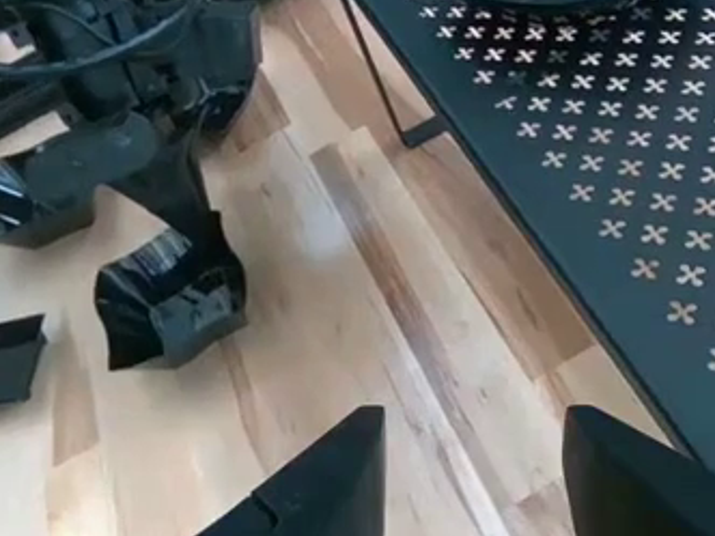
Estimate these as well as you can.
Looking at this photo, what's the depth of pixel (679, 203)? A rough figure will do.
approximately 18 centimetres
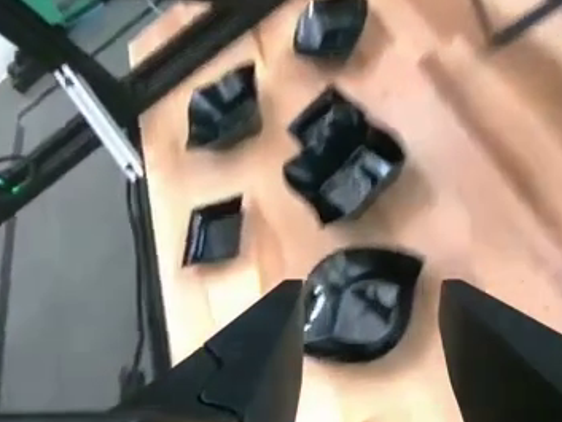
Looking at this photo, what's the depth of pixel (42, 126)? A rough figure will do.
approximately 287 centimetres
